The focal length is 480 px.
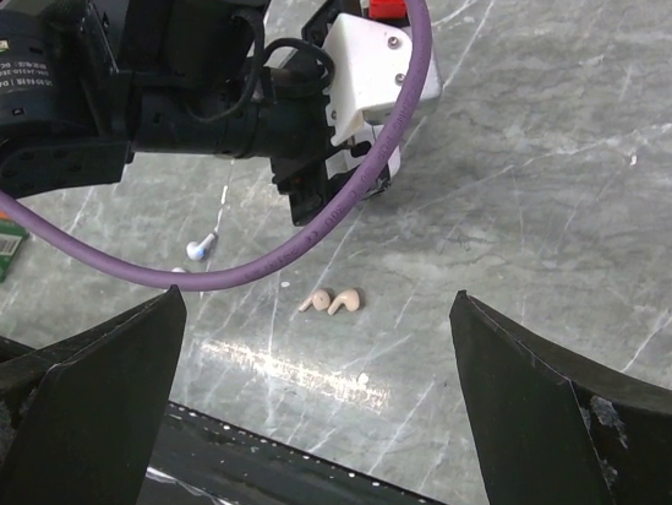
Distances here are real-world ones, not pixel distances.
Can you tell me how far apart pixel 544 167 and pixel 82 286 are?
1.539ft

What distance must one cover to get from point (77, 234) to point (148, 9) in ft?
1.317

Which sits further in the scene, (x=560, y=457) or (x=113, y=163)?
(x=113, y=163)

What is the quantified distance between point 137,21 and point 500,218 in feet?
0.940

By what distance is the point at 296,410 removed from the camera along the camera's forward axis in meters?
0.416

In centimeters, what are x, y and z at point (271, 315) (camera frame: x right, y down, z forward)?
(-5.8, 5.7, 43.5)

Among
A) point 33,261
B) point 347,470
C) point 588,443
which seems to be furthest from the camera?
point 33,261

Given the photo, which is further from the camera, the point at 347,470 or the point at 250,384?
the point at 250,384

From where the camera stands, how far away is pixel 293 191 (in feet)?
1.144

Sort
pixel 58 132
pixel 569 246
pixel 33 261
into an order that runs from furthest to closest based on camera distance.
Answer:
1. pixel 33 261
2. pixel 569 246
3. pixel 58 132

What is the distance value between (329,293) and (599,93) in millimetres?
264

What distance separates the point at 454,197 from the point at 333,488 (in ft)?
0.842

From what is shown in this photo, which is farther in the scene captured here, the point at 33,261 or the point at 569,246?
the point at 33,261

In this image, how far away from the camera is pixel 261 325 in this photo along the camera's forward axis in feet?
1.433

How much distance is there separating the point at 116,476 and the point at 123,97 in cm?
17.4

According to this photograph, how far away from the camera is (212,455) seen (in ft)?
1.432

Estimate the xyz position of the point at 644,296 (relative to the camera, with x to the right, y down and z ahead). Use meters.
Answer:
(0.217, 0.030, 0.338)

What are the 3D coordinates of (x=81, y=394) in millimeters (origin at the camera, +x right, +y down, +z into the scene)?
(-48, 27, 90)

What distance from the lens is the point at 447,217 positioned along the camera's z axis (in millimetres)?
391

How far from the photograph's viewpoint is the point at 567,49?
37.4 cm

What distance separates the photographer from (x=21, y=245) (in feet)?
1.820

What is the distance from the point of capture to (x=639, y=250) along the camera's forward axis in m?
0.342

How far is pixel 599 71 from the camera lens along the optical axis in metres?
0.365
